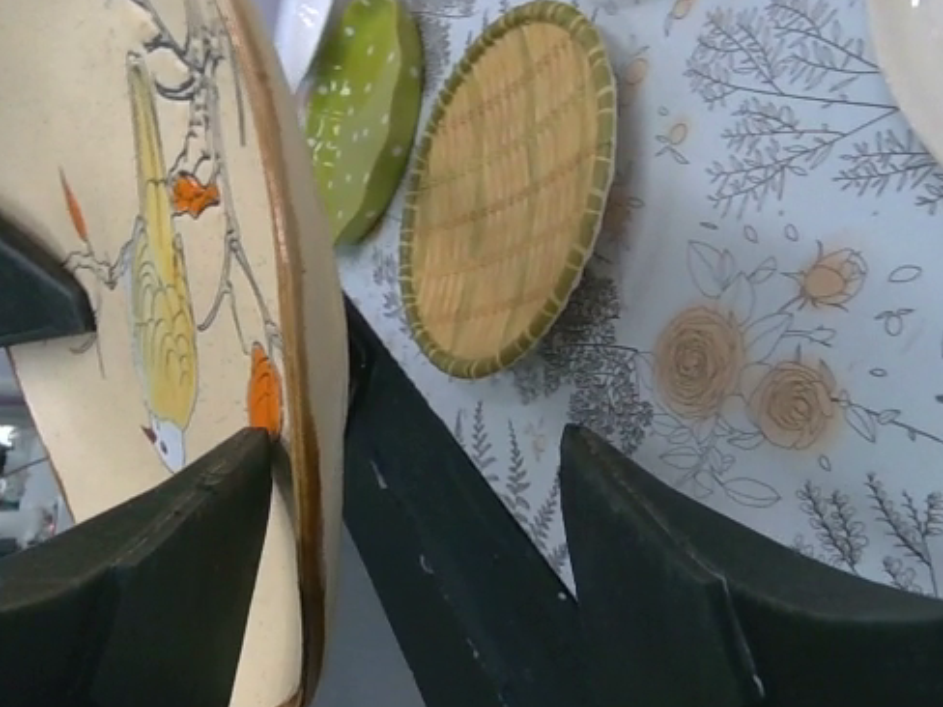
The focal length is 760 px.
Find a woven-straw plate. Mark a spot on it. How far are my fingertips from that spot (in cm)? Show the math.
Where the fingertips would meet: at (414, 440), depth ~ 14.9 cm
Woven-straw plate: at (513, 169), depth ~ 37.1 cm
Ahead = object depth - fingertip depth = 37.1 - 14.9 = 22.2 cm
Right of the fingertips ~ 4.6 cm
Down from the fingertips ~ -10.4 cm
Distance = sqrt(ahead**2 + right**2 + down**2) = sqrt(22.2**2 + 4.6**2 + (-10.4)**2) = 24.9 cm
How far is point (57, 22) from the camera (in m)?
0.168
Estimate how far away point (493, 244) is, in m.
0.375
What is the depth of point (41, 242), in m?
0.224
